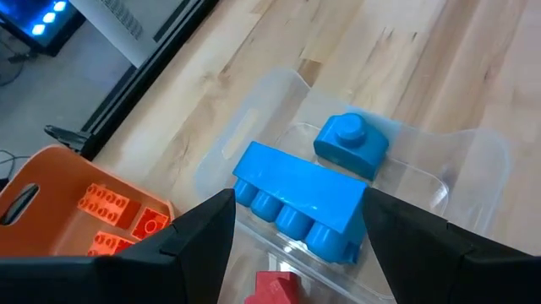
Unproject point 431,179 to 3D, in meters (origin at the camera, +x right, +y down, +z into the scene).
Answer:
(0.147, 0.023, 0.252)

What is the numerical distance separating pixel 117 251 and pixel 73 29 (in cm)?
261.5

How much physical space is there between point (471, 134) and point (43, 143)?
2.207 m

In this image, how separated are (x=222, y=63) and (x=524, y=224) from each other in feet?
1.211

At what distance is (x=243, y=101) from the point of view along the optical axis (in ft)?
1.134

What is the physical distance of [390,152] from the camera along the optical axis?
10.72 inches

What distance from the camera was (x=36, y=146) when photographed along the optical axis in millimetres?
1724

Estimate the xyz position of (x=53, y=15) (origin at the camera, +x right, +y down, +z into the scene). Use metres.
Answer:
(-1.672, -1.058, 2.065)

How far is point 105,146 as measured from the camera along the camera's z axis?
0.374 meters

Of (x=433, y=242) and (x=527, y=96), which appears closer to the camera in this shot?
(x=433, y=242)

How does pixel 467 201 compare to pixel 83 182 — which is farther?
pixel 83 182

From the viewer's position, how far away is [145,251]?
0.198 feet

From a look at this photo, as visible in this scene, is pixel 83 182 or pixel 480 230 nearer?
pixel 480 230

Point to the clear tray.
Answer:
(473,160)

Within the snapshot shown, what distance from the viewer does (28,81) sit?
2.046m

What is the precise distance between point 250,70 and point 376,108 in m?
0.170

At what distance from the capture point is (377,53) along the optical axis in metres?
0.326

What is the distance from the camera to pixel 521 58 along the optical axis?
0.914 ft
